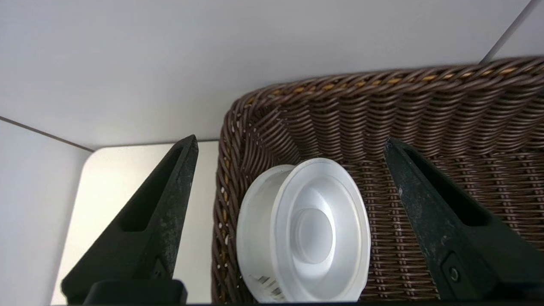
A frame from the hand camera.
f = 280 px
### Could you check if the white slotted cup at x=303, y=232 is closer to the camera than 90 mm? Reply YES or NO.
NO

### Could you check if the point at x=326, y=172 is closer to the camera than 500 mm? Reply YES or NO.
YES

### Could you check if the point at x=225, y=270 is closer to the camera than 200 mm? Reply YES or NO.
YES

